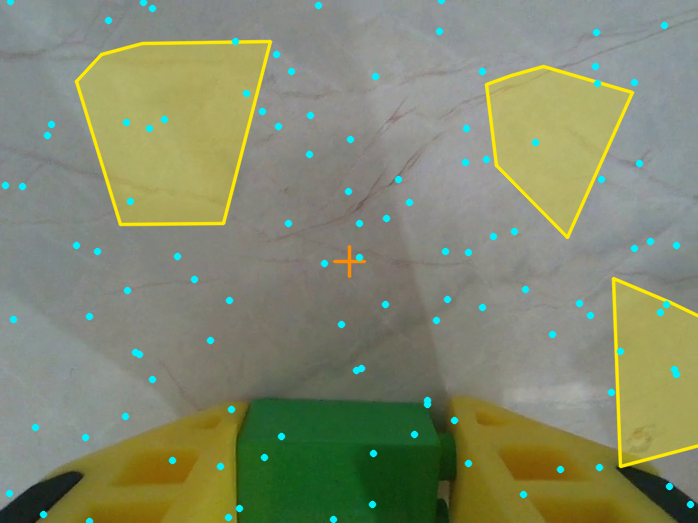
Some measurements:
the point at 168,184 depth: 0.086 m
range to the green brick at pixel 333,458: 0.079 m
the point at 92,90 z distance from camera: 0.083 m
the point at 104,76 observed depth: 0.083 m
